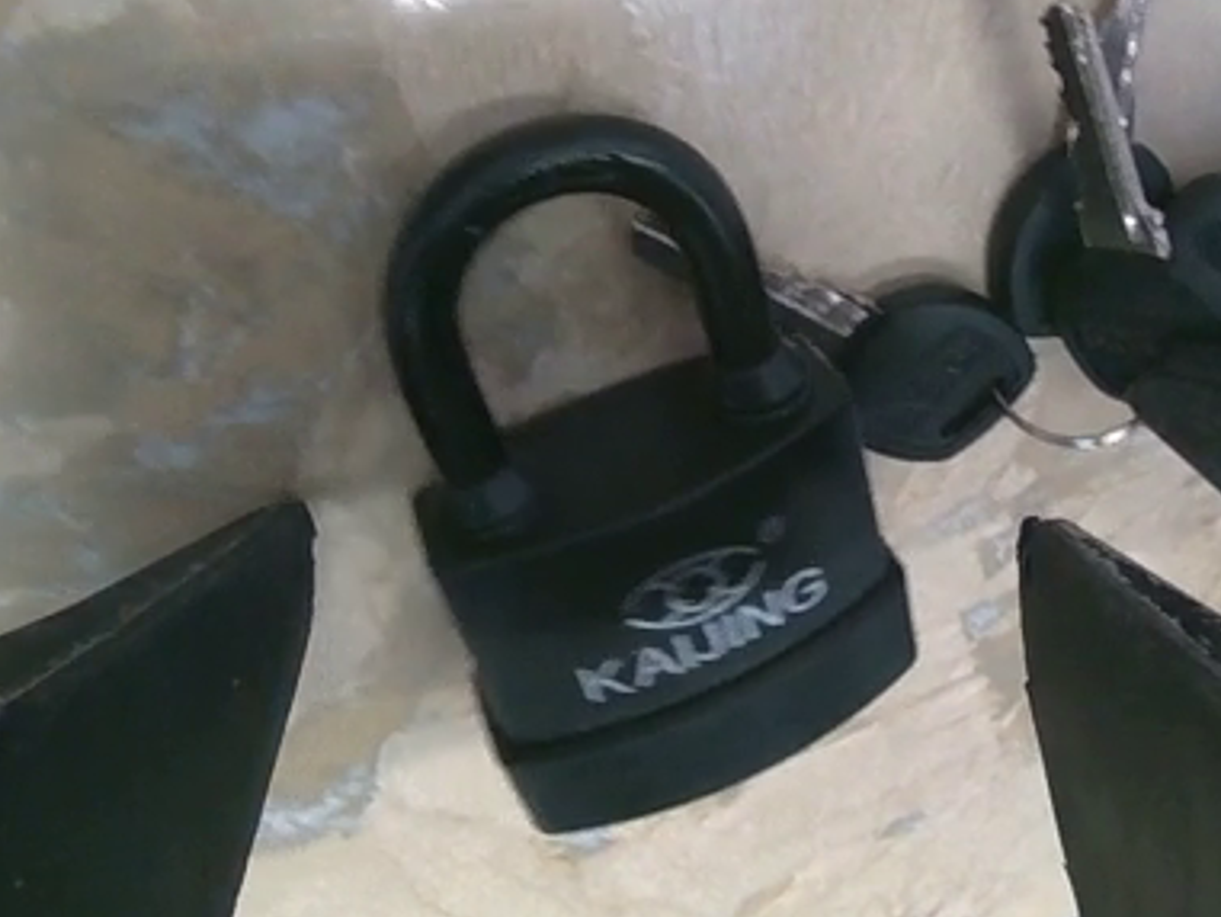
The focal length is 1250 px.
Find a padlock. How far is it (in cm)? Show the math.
Pixel: (661, 562)
Endpoints: (416, 525), (845, 382)
Size in pixels = sqrt((845 - 416)^2 + (525 - 382)^2) = 452 px
Actual size: about 5.2 cm
Distance = focal length * actual size / size in pixels = 1250 * 5.2 / 452 = 14.4 cm
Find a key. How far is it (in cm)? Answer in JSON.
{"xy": [934, 360], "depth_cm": 16.8}
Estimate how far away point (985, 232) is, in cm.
16.9
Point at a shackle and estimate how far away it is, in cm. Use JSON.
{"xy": [533, 161], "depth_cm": 12.6}
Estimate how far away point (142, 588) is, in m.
0.114
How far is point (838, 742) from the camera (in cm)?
21.8
